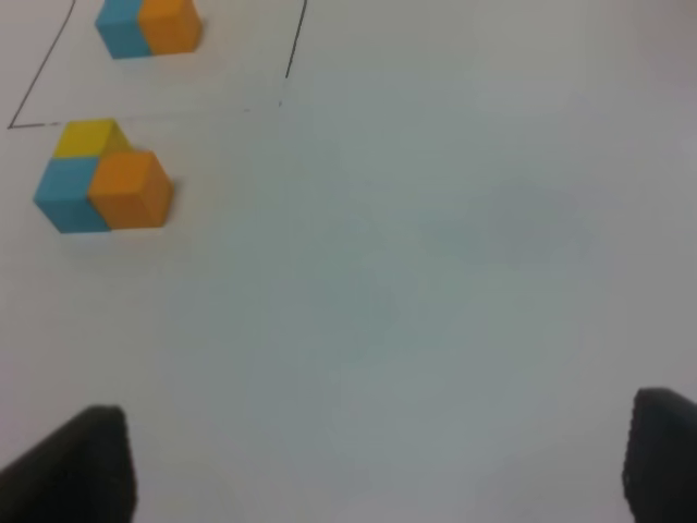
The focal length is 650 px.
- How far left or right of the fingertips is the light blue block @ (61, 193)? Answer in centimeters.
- 20.0 cm to the left
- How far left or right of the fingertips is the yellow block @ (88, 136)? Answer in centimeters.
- 19.4 cm to the left
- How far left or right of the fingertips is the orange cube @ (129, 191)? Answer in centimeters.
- 15.1 cm to the left
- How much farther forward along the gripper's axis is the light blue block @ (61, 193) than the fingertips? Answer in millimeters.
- 344 mm
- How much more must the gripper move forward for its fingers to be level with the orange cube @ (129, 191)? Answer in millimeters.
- 336 mm
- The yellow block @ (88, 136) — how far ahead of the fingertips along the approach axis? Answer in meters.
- 0.392 m
